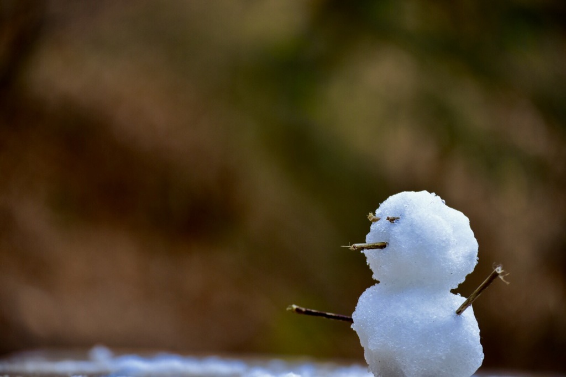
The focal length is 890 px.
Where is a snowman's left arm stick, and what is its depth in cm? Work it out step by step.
Position in the image: (319, 313)
Endpoints: (287, 307), (353, 320)
Apparent size = √((353 - 287)² + (320 - 307)²) = 67 px
True size ≈ 4.0 cm
Depth = focal length · true size / apparent size = 890 · 4.0 / 67 = 53.1 cm
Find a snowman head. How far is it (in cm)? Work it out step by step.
Position in the image: (420, 243)
Endpoints: (371, 229), (477, 258)
Apparent size = √((477 - 371)² + (258 - 229)²) = 110 px
True size ≈ 6.6 cm
Depth = focal length · true size / apparent size = 890 · 6.6 / 110 = 53.4 cm
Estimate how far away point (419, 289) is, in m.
0.54
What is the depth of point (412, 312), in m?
0.53
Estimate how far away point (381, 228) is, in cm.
54.5
